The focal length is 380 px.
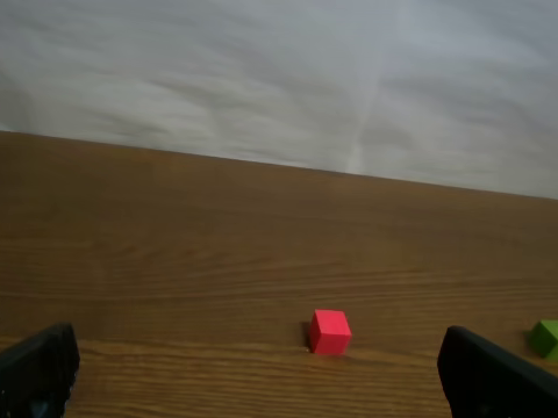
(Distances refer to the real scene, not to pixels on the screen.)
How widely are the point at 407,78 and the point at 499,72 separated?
15.3cm

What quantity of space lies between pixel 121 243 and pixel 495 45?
2.044 ft

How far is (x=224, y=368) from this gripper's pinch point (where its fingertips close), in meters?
0.211

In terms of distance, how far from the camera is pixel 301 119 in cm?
62.7

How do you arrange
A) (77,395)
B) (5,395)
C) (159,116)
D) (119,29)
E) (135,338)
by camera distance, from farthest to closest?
(159,116), (119,29), (135,338), (77,395), (5,395)

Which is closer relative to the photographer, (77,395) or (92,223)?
(77,395)

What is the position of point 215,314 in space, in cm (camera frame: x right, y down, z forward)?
(-5.7, 9.4, 33.3)

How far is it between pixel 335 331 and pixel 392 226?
0.893 feet

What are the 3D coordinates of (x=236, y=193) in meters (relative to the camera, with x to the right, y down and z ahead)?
(-0.062, -0.022, 0.539)

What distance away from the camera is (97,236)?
391mm

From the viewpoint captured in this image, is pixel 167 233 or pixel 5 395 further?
pixel 167 233

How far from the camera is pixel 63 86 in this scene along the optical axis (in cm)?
54.9

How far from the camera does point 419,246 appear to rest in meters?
0.511

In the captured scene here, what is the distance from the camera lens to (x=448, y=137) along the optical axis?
2.231 ft

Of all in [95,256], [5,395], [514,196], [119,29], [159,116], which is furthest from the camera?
[514,196]

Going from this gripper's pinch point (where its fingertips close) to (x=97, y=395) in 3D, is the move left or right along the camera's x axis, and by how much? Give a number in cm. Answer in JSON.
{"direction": "left", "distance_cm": 11.7}

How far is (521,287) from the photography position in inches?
18.76

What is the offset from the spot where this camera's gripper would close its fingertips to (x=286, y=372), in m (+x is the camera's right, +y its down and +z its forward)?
(0.012, 0.093, 0.200)

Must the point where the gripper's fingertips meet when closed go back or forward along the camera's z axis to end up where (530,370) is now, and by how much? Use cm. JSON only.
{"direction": "back", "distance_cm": 2.3}

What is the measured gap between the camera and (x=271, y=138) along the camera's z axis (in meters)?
0.637

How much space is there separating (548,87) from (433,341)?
53.7cm

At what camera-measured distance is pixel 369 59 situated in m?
0.591

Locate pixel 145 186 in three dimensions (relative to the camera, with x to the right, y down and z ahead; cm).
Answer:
(-18.2, -3.1, 50.3)

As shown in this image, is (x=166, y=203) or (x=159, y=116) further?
(x=159, y=116)

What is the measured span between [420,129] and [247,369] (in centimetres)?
52.9

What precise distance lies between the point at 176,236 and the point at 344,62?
0.377 meters

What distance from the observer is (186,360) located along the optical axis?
28.5cm
